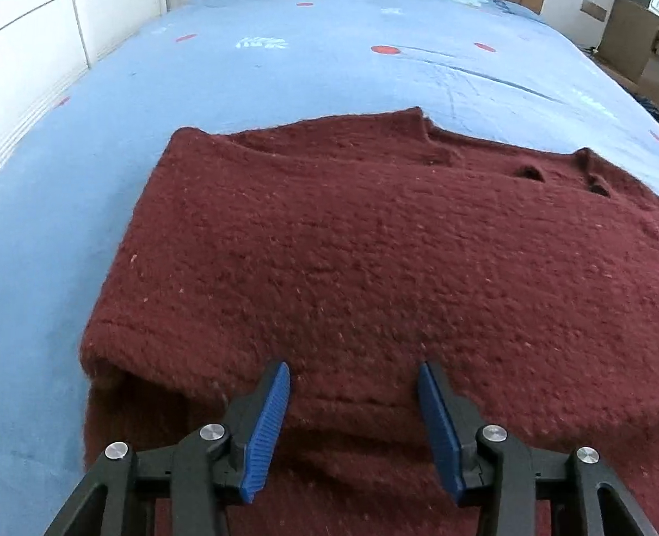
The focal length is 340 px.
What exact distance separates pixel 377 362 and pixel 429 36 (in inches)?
22.84

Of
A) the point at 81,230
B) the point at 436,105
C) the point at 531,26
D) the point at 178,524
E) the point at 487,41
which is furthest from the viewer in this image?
the point at 531,26

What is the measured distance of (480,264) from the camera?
13.5 centimetres

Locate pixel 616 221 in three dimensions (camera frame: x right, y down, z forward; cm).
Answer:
(18.8, -3.3, 15.8)

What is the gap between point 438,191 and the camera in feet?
0.527

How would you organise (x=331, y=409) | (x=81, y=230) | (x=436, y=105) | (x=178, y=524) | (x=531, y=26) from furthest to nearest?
(x=531, y=26), (x=436, y=105), (x=81, y=230), (x=331, y=409), (x=178, y=524)

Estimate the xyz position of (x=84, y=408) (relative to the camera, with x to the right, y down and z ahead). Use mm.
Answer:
(-135, 73, 132)

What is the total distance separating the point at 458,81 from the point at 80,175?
0.430 m

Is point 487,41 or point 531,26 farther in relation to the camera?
point 531,26

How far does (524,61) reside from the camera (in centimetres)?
44.3

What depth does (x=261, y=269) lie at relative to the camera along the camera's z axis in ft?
0.446

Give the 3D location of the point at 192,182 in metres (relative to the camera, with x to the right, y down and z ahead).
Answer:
(-0.075, -0.047, 0.168)

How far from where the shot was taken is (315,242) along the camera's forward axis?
0.465 ft

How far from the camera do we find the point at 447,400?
8.8cm

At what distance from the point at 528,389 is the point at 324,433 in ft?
0.262

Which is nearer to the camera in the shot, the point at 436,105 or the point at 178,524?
the point at 178,524

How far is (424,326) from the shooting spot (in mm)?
122

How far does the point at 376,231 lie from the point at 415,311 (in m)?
0.040

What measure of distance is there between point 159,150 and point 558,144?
1.270ft

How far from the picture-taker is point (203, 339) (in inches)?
4.66

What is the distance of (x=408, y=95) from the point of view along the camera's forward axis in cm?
30.3

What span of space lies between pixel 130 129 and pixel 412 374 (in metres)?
0.356

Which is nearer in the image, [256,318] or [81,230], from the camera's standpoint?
[256,318]
